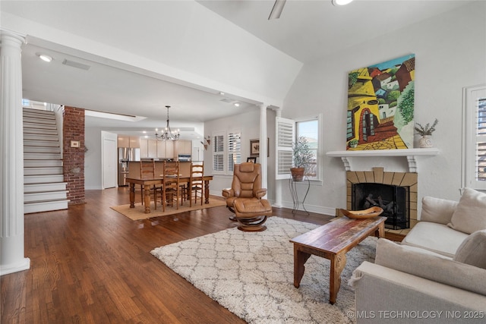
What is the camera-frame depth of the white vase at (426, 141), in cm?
335.9
